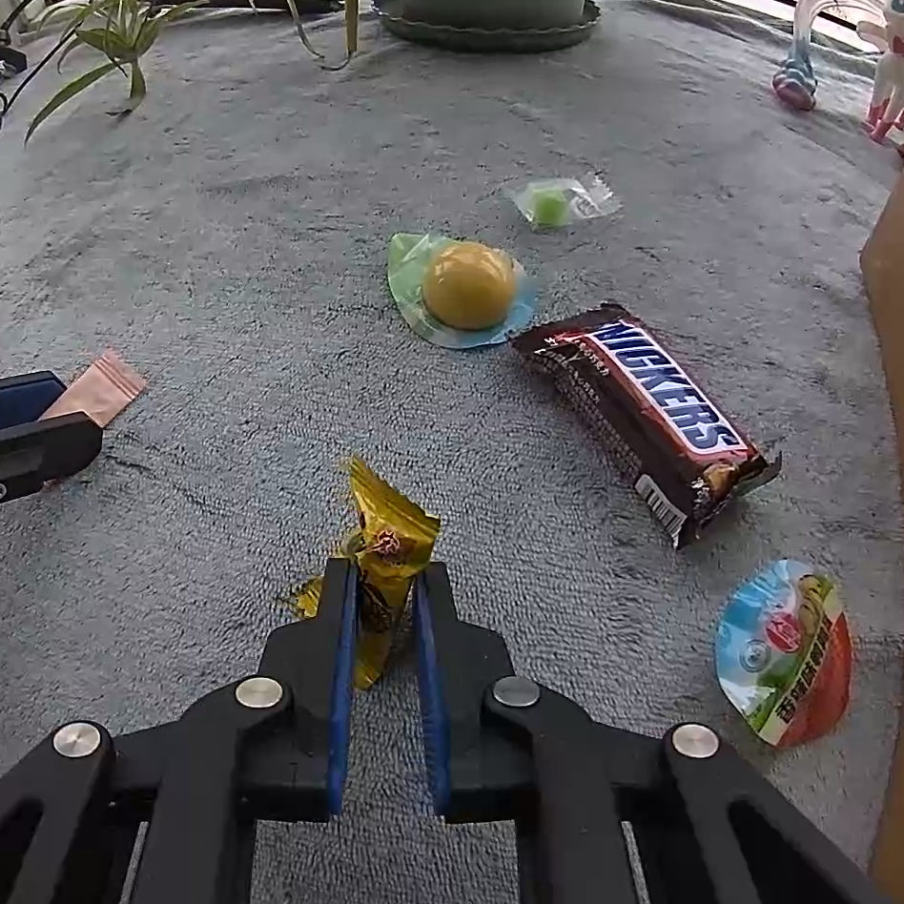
Operator: Working up from the photo's lower edge, would the lidded jelly cup at [785, 653] be met later than the yellow jelly cup at [467, 284]?
Robot: no
Operator: Splitting the image with a vertical line between the lidded jelly cup at [785, 653] and the small green candy at [549, 201], is the lidded jelly cup at [785, 653] in the right or left part?
Robot: right
Operator: For someone facing the camera, would it be right to tell them the yellow candy packet at [389, 539] is on their left compared to the small green candy at [549, 201]?
Robot: no
Operator: In a depth visualization where nearer surfaces are drawn brighter, which would appear brighter, the yellow candy packet at [389, 539] or the small green candy at [549, 201]?
Robot: the yellow candy packet
Operator: If this scene were split into depth-ordered layers for compositing, would the layer for the yellow candy packet at [389, 539] sit below the layer for the small green candy at [549, 201]?
Robot: no
Operator: Does the lidded jelly cup at [785, 653] fail to be nearer the lens than the yellow jelly cup at [467, 284]?
Robot: no
